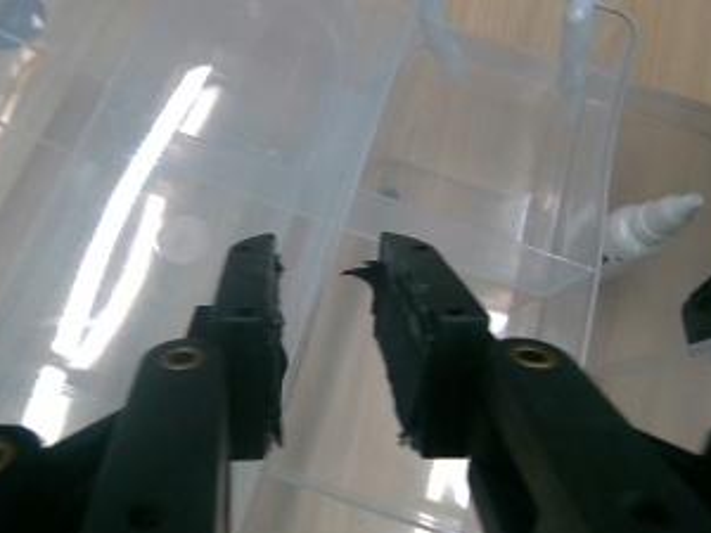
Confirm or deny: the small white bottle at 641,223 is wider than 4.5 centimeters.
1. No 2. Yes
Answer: 1. No
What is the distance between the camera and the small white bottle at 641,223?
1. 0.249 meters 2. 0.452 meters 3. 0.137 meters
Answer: 1. 0.249 meters
